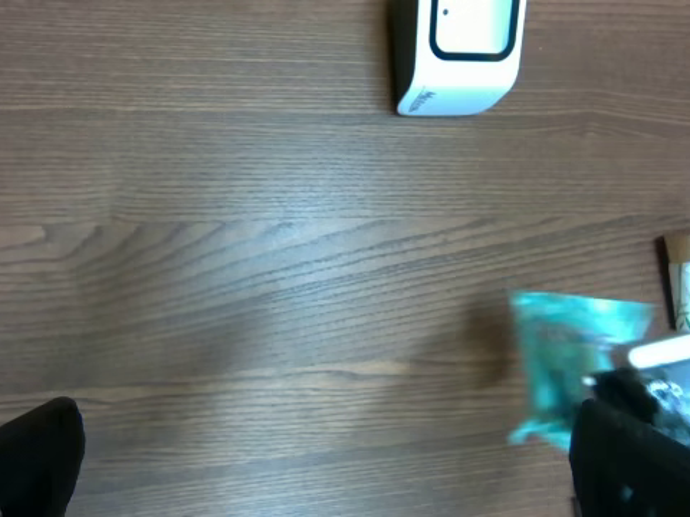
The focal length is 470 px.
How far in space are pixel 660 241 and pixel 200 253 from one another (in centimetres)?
44.8

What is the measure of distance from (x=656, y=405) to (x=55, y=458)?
258 mm

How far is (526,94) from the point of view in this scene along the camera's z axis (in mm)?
449

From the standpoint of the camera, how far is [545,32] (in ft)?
1.500

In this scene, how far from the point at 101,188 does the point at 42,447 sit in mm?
311

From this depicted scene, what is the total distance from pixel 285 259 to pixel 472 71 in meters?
0.207

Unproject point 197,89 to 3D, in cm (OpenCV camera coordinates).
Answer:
(-11.9, -13.6, 37.0)

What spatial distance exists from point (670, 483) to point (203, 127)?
1.207 ft

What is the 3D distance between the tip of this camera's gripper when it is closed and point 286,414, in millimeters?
301

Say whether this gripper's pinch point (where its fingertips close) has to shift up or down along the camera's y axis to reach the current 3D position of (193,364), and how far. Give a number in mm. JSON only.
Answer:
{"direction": "down", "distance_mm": 49}

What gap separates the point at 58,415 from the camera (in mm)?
85

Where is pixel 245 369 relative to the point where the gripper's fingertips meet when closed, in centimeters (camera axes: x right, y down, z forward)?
(-7.5, 5.5, 27.6)

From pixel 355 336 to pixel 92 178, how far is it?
0.800 feet

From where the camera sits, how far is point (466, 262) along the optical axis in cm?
42.6

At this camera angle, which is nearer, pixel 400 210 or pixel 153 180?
pixel 153 180

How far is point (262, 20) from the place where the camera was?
38.6cm

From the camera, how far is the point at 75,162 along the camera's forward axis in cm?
34.4

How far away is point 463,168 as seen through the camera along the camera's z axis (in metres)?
0.429

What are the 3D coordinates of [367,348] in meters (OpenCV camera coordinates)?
(0.018, 0.076, 0.398)

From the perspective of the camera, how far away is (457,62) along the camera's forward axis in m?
0.358

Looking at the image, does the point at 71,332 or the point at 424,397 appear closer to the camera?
the point at 71,332

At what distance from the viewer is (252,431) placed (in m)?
0.370

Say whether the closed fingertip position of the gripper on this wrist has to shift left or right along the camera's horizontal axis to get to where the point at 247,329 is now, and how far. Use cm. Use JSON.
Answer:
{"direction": "left", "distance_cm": 7.3}

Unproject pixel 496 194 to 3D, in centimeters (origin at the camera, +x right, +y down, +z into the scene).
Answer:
(13.9, -5.9, 43.7)

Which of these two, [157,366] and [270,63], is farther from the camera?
[270,63]
